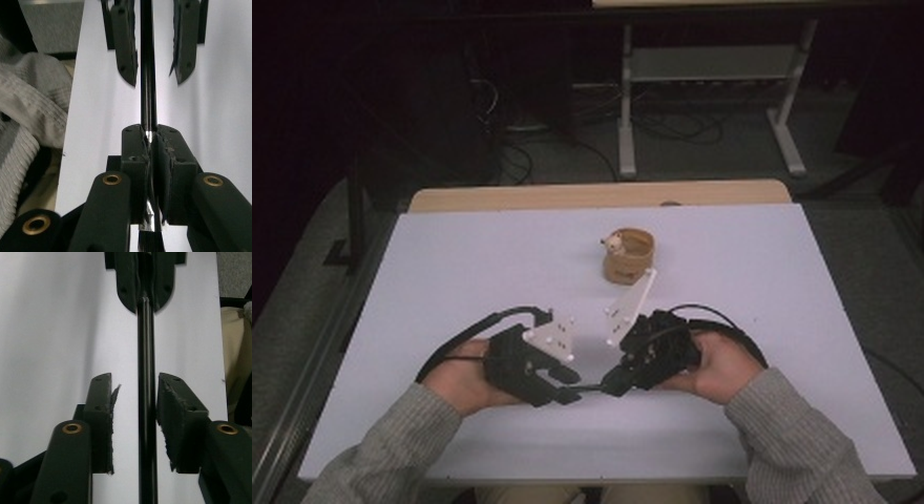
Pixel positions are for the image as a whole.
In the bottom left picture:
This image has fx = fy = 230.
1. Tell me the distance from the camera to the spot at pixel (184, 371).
19.8 cm.
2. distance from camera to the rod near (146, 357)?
9.0 cm.
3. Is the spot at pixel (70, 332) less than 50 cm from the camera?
Yep.
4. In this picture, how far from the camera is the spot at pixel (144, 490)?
8.7 cm.
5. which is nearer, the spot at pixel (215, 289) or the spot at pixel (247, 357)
The spot at pixel (215, 289).
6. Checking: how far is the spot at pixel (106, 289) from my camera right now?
21.4 cm.
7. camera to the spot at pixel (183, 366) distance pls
20.0 cm.
